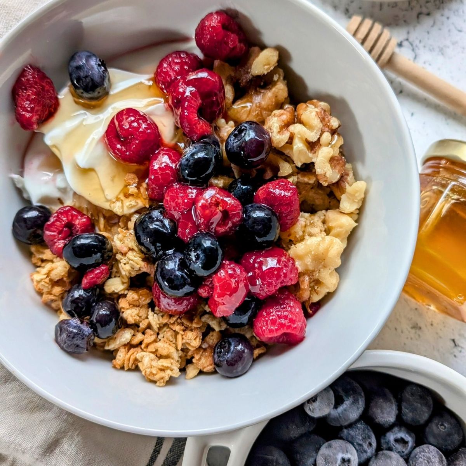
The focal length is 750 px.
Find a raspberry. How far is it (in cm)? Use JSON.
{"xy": [34, 98], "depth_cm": 25.9}
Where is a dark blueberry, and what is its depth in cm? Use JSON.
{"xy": [156, 233], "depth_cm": 24.9}
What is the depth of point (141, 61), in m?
0.277
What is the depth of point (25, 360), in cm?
25.4
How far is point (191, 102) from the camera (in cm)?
25.4
